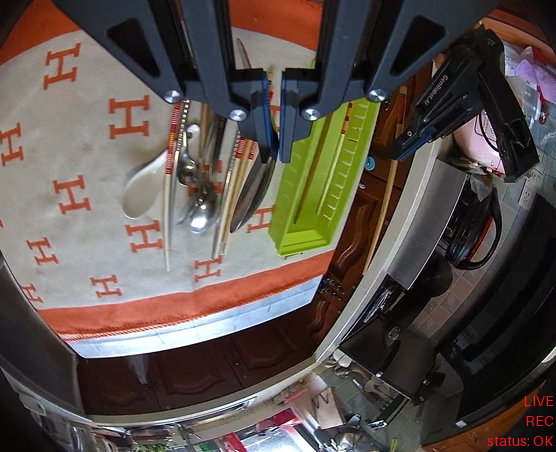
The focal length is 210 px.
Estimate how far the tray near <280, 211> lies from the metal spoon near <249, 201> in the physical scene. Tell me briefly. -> Estimated: 0.167 meters.
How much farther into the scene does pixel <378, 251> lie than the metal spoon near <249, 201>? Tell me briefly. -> 0.358 meters more distance.
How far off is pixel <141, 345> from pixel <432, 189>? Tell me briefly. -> About 0.754 meters.
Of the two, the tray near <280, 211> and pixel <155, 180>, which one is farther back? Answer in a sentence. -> It's the tray near <280, 211>.
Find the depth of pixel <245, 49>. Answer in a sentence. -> Pixel <245, 49> sits about 0.180 meters away.
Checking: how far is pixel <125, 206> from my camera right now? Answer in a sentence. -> The depth is 0.181 meters.
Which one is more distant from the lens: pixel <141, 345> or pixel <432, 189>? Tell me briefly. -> Pixel <432, 189>, I'd say.
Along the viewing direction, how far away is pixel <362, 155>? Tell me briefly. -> Depth: 0.309 meters.
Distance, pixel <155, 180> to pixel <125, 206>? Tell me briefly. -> Somewhere around 0.045 meters.
